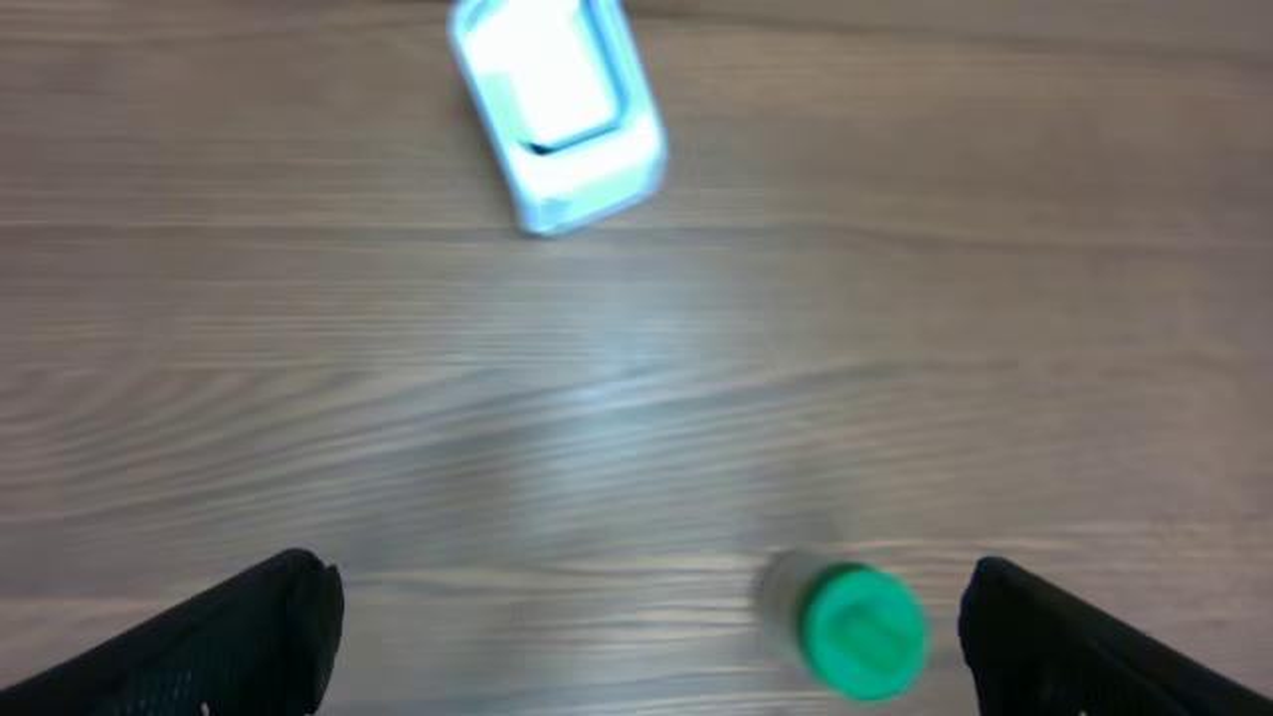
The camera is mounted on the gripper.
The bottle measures 61mm across.
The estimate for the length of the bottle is 100mm.
